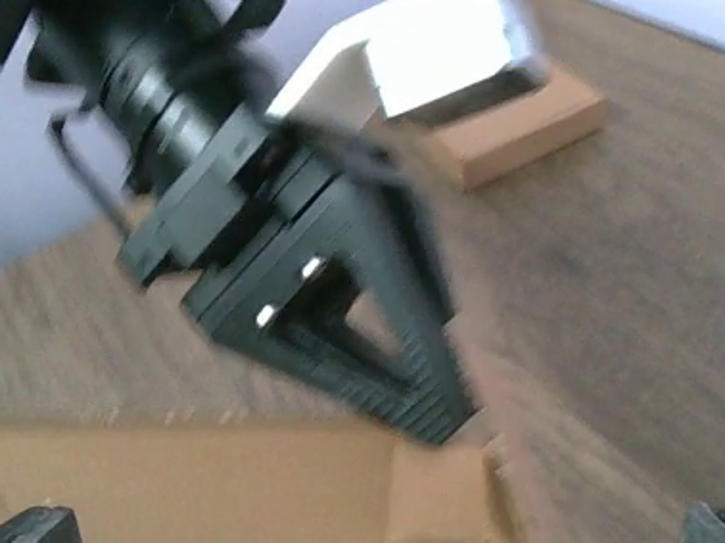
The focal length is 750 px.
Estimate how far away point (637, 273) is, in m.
0.514
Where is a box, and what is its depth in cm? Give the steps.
Pixel: (476, 148)
Edge pixels: (433, 163), (593, 88)
Span in the image = √((593 - 433)² + (163 - 88)²) = 177 px
Actual span ≈ 14.5 cm
Depth = focal length · actual span / span in the image = 750 · 14.5 / 177 = 61.4 cm
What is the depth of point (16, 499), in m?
0.234
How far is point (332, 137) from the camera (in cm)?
23.2
